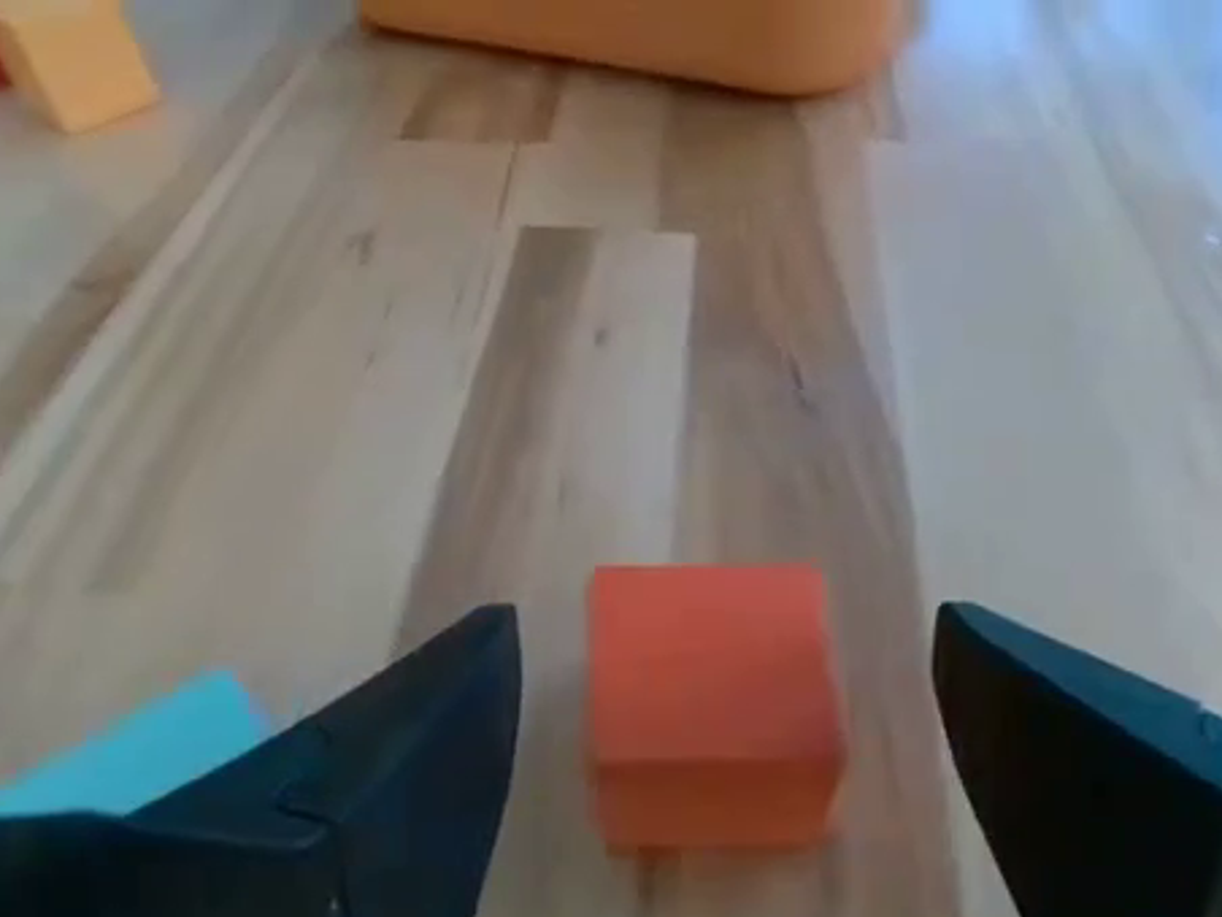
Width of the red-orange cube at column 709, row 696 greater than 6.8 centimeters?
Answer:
no
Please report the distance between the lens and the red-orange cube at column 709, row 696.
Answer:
4.2 inches
